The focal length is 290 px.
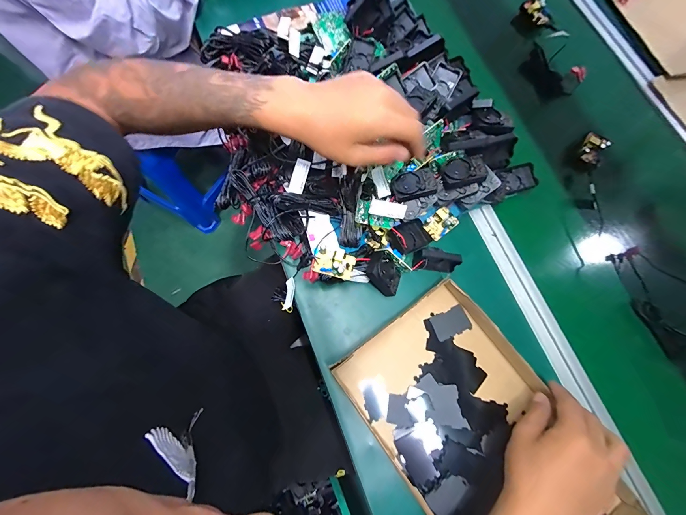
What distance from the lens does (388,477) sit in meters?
0.356

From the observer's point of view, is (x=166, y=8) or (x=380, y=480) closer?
(x=380, y=480)

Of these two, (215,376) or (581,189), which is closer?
(215,376)

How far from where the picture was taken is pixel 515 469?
0.305 meters

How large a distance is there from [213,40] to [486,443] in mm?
712

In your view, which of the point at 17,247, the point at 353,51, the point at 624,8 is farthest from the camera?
the point at 624,8

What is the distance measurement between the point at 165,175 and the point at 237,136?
603 mm

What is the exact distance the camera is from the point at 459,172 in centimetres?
40.2

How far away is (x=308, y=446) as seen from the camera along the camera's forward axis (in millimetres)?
504

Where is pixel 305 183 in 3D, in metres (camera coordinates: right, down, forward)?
(-0.050, -0.099, 0.386)

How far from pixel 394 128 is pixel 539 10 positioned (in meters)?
0.552

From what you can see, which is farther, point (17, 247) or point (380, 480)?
point (380, 480)

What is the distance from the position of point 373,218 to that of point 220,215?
3.279 ft

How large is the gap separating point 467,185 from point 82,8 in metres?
0.651

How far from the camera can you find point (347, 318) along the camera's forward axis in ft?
1.340

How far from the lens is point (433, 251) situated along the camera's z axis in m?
0.397

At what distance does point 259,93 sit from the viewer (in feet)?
0.940

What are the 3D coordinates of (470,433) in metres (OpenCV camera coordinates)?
(0.157, 0.217, 0.358)

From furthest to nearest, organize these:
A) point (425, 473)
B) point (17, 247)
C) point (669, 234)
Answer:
point (669, 234) → point (425, 473) → point (17, 247)

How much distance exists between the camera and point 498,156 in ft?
1.462

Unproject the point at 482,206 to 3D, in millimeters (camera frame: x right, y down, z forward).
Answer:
(223, -82, 461)

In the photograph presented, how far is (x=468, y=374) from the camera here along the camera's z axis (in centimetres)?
38.8

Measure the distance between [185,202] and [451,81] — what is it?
0.930 meters
